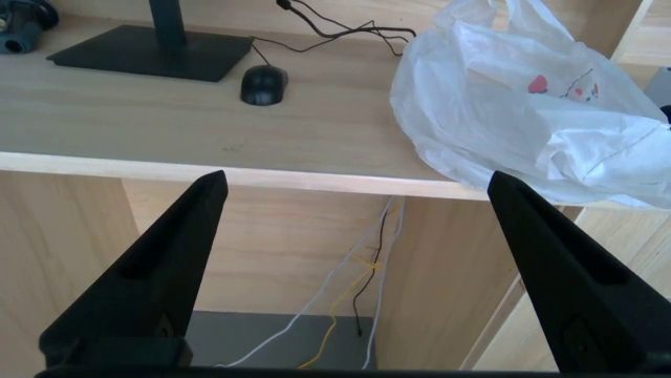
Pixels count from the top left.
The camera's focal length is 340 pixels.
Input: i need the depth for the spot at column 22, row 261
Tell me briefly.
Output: 60.4 cm or so.
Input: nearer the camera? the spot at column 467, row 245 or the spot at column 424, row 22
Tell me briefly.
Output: The spot at column 467, row 245 sits closer.
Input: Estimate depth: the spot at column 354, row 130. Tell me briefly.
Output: 35.7 cm from the camera.
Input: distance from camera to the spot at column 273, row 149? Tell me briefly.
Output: Around 30.5 cm.
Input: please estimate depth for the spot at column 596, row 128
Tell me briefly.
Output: Estimated at 22.9 cm.
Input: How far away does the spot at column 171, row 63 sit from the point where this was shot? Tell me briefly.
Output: I'd say 45.8 cm.
